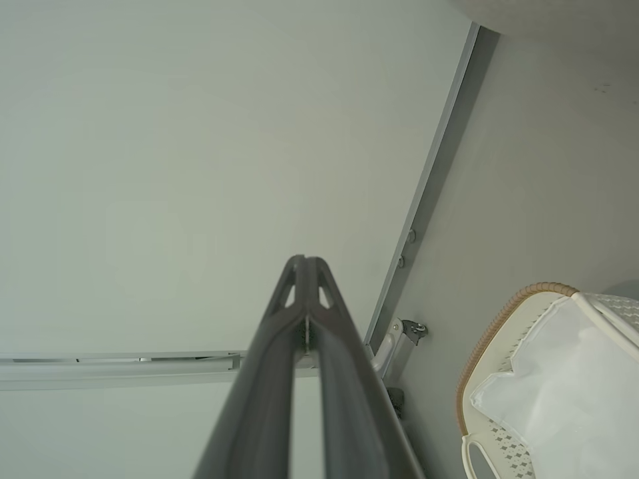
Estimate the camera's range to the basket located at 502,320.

0.450 metres

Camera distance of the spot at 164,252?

0.758 metres

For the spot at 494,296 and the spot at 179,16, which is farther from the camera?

the spot at 494,296

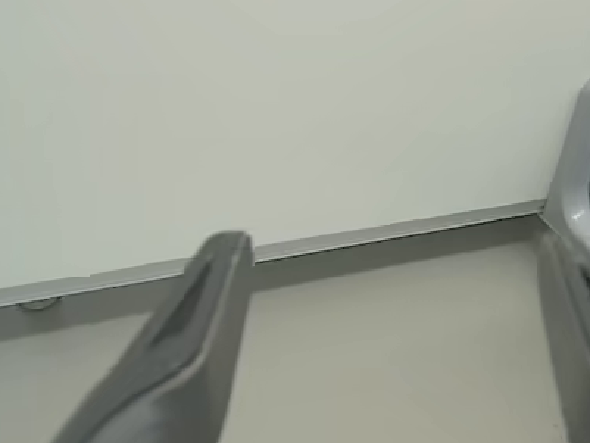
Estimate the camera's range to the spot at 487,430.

0.655 metres

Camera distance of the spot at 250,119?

0.640 metres

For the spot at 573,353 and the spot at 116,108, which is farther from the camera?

the spot at 116,108

